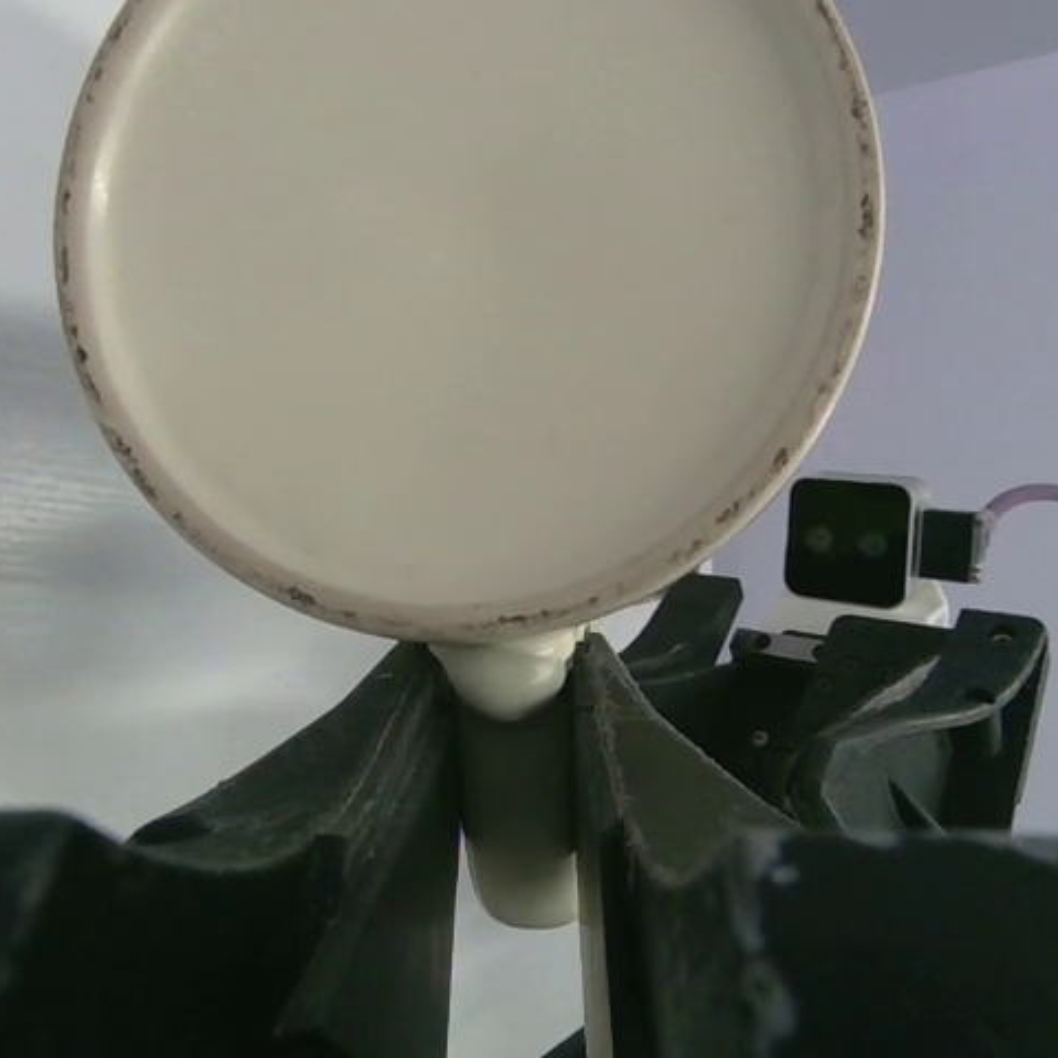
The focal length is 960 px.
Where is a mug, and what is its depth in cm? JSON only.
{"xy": [472, 309], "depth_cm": 10.6}
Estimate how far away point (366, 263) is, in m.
0.11
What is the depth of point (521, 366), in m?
0.11
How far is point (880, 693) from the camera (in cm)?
23.5
